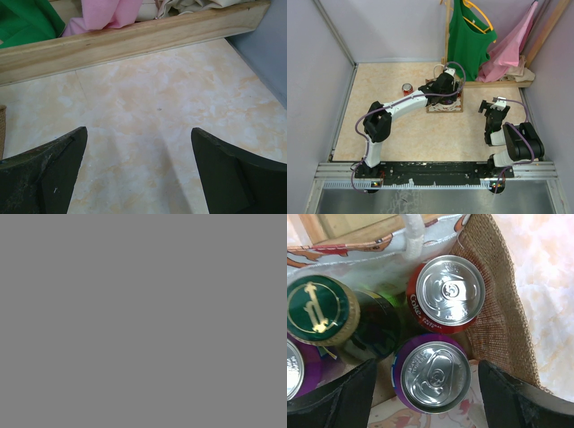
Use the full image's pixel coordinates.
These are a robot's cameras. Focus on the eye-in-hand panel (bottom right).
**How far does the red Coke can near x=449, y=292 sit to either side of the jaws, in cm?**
right by 1.6 cm

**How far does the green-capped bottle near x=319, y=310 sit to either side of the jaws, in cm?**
left by 4.0 cm

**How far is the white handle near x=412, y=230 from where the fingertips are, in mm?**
84 mm

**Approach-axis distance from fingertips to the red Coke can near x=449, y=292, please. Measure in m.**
0.048 m

